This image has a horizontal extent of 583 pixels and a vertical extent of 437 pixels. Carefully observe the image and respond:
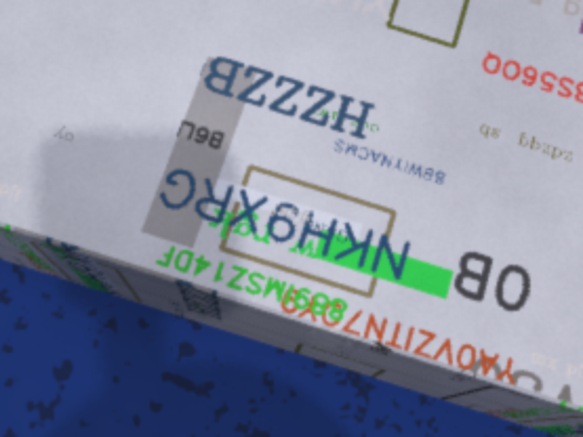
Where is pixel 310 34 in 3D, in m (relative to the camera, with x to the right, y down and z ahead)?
(0.004, -0.041, 0.157)

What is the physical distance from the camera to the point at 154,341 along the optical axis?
6.80 inches

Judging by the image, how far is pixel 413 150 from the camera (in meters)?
0.149

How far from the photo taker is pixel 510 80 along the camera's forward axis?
15.6 cm

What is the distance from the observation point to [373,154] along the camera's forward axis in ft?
0.484

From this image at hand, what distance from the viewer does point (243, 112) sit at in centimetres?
14.9

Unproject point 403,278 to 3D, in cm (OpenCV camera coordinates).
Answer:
(2.4, 1.3, 13.8)

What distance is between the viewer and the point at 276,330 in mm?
152

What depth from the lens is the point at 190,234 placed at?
0.455 feet

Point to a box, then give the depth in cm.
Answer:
[470,106], 15.3 cm

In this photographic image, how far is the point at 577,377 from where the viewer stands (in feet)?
0.437
